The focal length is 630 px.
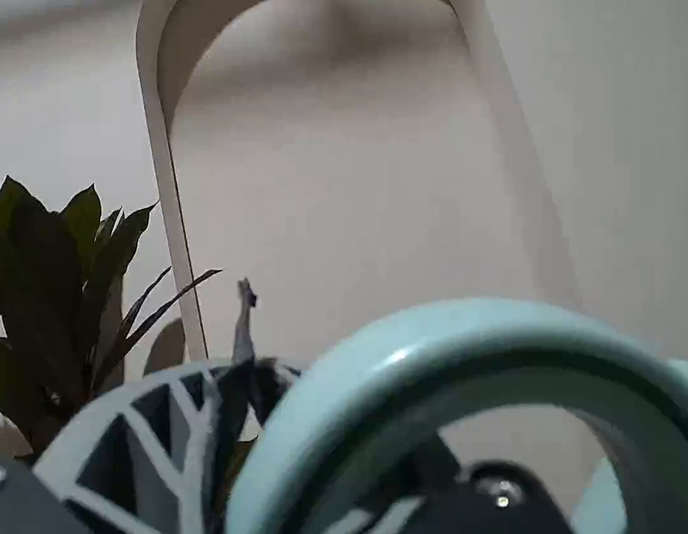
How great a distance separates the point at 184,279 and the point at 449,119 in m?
0.748

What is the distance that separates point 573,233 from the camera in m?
1.320

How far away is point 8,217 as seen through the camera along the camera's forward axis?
36.56 inches

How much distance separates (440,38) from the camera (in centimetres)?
155.3

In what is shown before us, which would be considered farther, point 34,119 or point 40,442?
point 34,119

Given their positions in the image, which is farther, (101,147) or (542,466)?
(542,466)

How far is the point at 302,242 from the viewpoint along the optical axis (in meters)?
1.493

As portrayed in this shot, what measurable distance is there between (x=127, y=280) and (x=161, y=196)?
0.652 ft

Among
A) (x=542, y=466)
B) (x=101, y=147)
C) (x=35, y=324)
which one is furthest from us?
(x=542, y=466)

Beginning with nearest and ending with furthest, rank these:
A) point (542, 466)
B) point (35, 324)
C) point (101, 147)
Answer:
point (35, 324)
point (101, 147)
point (542, 466)

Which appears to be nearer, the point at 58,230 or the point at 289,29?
the point at 58,230

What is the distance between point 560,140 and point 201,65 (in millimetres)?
879

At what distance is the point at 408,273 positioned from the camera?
58.96 inches

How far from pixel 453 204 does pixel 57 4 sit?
1061 mm

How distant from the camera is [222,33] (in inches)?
60.38

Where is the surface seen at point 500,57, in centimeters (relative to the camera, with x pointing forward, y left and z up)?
(137.5, -35.9, 46.0)

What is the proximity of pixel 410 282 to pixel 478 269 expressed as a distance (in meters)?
0.164

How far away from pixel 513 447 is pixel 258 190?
2.723 ft

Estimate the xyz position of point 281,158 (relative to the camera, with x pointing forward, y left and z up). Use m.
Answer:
(1.509, 0.145, 0.260)

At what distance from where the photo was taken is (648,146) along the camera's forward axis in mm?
1342

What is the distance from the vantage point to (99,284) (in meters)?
1.068

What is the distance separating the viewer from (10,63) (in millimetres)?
1306

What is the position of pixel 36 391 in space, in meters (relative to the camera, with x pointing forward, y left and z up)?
(1.021, 0.517, -0.223)
